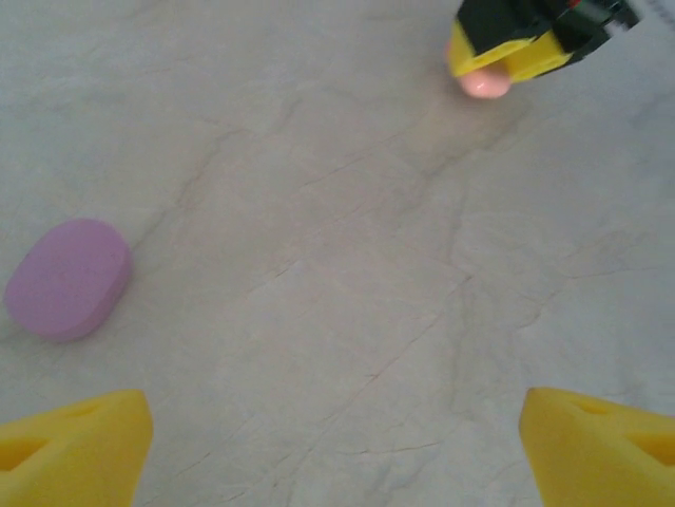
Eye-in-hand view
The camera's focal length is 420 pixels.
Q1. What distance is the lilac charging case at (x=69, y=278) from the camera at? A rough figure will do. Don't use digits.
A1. Nineteen centimetres.

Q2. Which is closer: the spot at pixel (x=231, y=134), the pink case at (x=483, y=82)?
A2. The spot at pixel (x=231, y=134).

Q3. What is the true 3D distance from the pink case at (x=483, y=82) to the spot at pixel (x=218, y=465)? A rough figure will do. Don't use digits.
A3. Thirty-two centimetres.

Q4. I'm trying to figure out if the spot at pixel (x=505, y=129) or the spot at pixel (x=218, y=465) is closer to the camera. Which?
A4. The spot at pixel (x=218, y=465).

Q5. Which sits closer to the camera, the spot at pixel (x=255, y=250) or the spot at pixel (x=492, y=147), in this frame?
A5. The spot at pixel (x=255, y=250).

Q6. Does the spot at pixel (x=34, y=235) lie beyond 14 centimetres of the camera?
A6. Yes.

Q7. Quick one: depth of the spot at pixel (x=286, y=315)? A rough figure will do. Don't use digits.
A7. Twenty-four centimetres.

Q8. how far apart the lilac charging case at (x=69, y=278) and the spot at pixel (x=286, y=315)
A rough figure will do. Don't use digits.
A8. Eleven centimetres.

